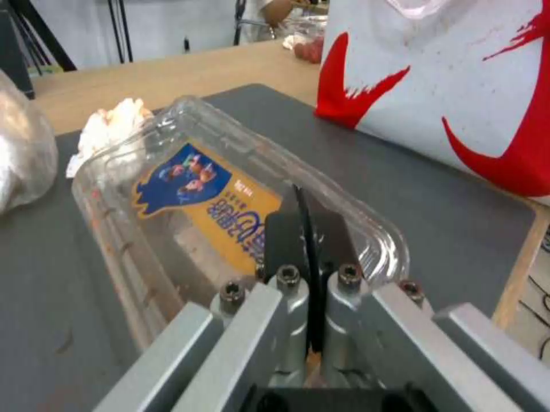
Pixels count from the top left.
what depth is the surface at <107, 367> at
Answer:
136 millimeters
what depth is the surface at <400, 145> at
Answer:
303 millimeters
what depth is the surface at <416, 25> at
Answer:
234 millimeters
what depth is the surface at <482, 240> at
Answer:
208 millimeters
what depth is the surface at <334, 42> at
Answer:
315 millimeters
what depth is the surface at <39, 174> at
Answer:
215 millimeters
